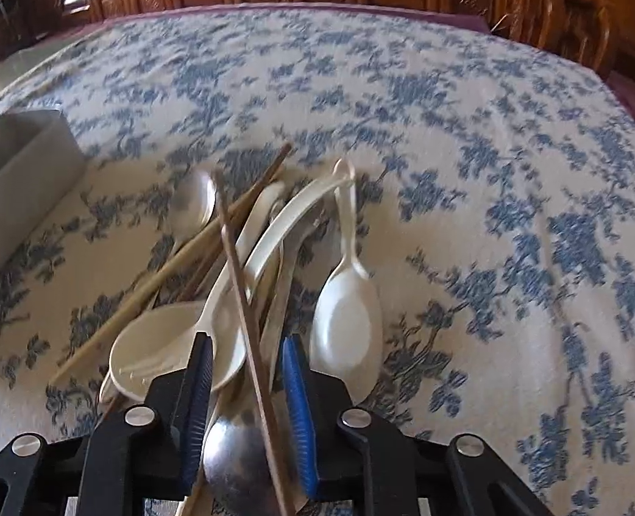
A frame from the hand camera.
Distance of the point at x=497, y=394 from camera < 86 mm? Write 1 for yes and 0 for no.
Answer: 0
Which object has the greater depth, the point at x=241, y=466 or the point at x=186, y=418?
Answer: the point at x=241, y=466
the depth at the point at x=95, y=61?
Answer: approx. 452 mm
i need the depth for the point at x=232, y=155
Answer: approx. 257 mm
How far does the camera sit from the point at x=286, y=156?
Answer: approx. 256 mm
